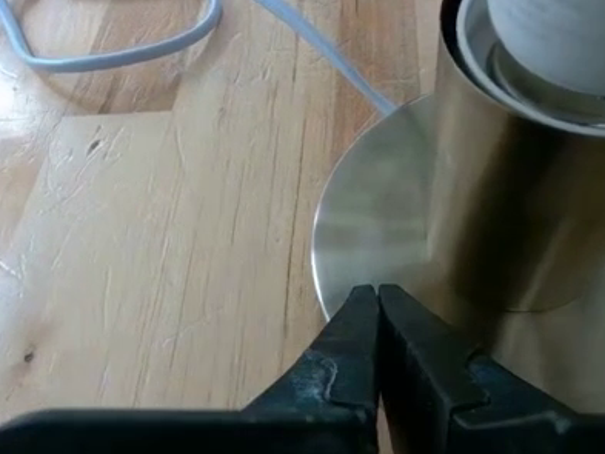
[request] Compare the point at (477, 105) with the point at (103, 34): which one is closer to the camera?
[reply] point at (477, 105)
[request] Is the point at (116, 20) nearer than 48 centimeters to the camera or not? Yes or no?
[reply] yes
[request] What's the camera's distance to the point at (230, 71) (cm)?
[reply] 18.6
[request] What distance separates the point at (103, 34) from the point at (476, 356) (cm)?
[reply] 20.2
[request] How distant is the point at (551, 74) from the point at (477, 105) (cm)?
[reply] 1.1
